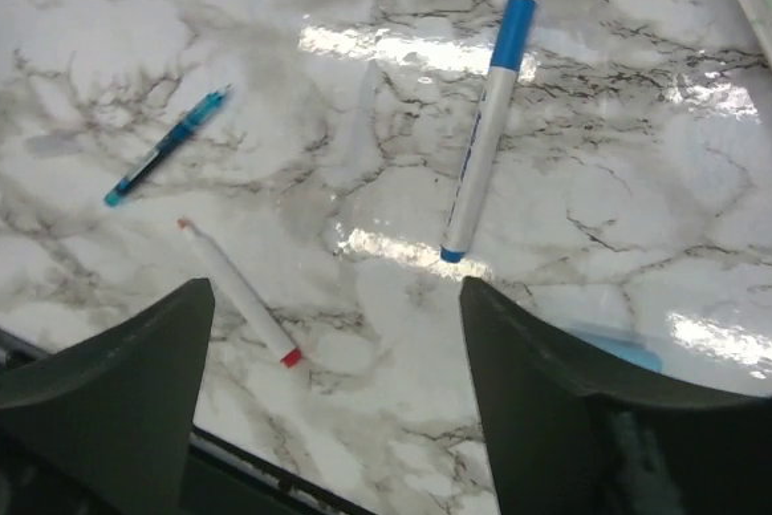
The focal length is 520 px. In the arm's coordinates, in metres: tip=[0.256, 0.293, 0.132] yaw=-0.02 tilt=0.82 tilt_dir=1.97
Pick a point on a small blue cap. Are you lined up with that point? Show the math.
Small blue cap: at (452, 256)
Where the gripper would land, going straight down: (440, 232)
Gap right in the image ≈ 0.007 m
Gap up in the image ≈ -0.011 m
Image right, in the arm's axes = (cos(yaw), sin(yaw)) = (cos(-0.02), sin(-0.02)) = (1.000, -0.020)
Image up, in the arm's axes = (-sin(yaw), cos(yaw)) = (0.020, 1.000)
Move = gap right · image right + gap up · image up = 0.007 · (1.000, -0.020) + (-0.011) · (0.020, 1.000) = (0.007, -0.011) m
Goal = tip + move = (0.256, 0.293) + (0.007, -0.011) = (0.263, 0.282) m
Distance to move = √(0.007² + (-0.011)²) = 0.013 m
Lined up (within 0.02 m)? 0.013 < 0.02, so yes
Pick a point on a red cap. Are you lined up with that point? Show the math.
Red cap: at (293, 356)
Where the gripper would land, going straight down: (440, 232)
Gap right in the image ≈ -0.086 m
Gap up in the image ≈ -0.078 m
Image right, in the arm's axes = (cos(yaw), sin(yaw)) = (cos(-0.02), sin(-0.02)) = (1.000, -0.020)
Image up, in the arm's axes = (-sin(yaw), cos(yaw)) = (0.020, 1.000)
Move = gap right · image right + gap up · image up = -0.086 · (1.000, -0.020) + (-0.078) · (0.020, 1.000) = (-0.088, -0.076) m
Goal = tip + move = (0.256, 0.293) + (-0.088, -0.076) = (0.168, 0.217) m
Distance to move = √((-0.088)² + (-0.076)²) = 0.116 m
Lined up (within 0.02 m)? 0.116 ≥ 0.02, so no
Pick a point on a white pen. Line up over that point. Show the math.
White pen: at (226, 276)
Where the gripper would land, going straight down: (440, 232)
Gap right in the image ≈ -0.132 m
Gap up in the image ≈ -0.035 m
Image right, in the arm's axes = (cos(yaw), sin(yaw)) = (cos(-0.02), sin(-0.02)) = (1.000, -0.020)
Image up, in the arm's axes = (-sin(yaw), cos(yaw)) = (0.020, 1.000)
Move = gap right · image right + gap up · image up = -0.132 · (1.000, -0.020) + (-0.035) · (0.020, 1.000) = (-0.133, -0.032) m
Goal = tip + move = (0.256, 0.293) + (-0.133, -0.032) = (0.123, 0.261) m
Distance to move = √((-0.133)² + (-0.032)²) = 0.137 m
Lined up to begin with (within 0.02 m)? 0.137 ≥ 0.02, so no
